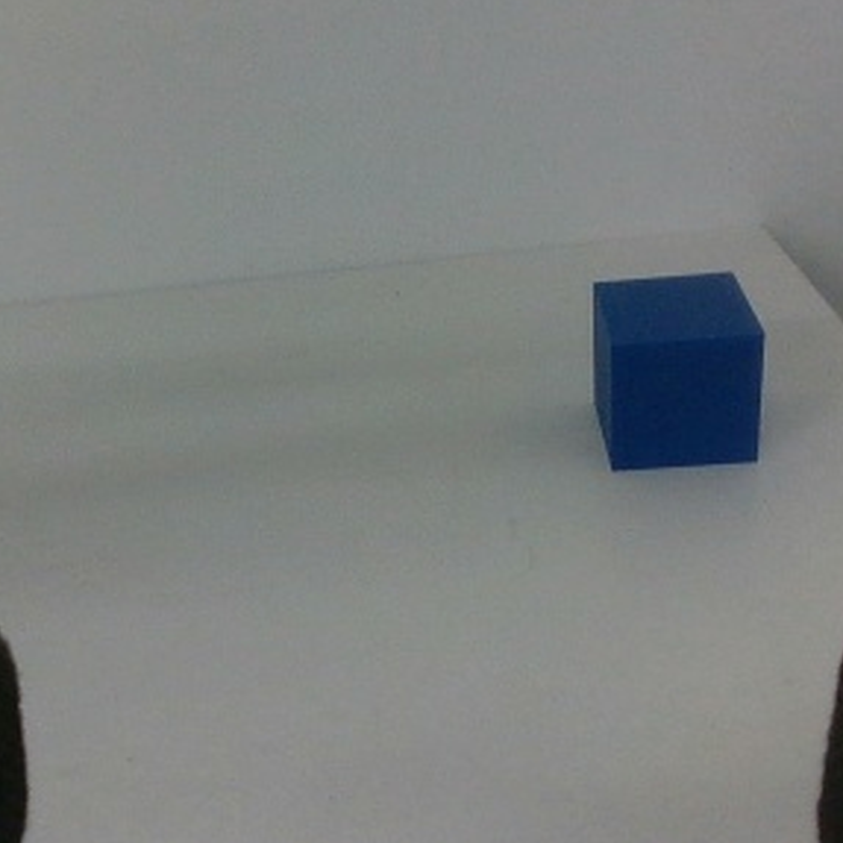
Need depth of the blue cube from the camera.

44.3 centimetres

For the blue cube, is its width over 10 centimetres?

no

